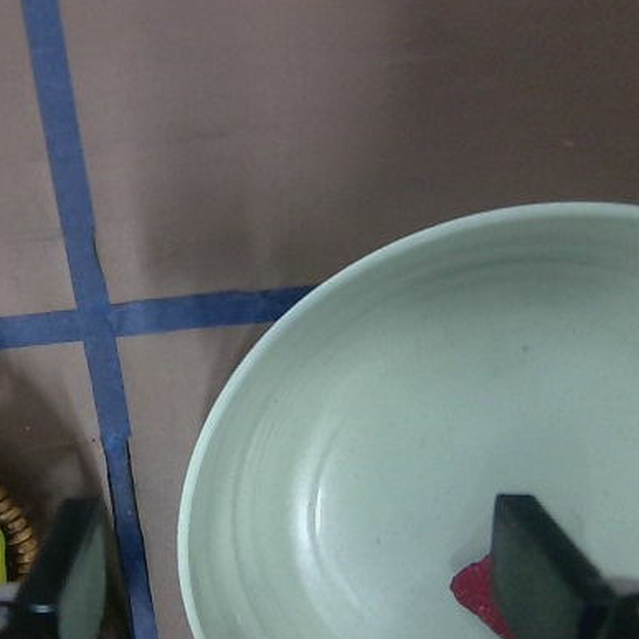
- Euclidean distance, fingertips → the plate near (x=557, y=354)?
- 99mm.
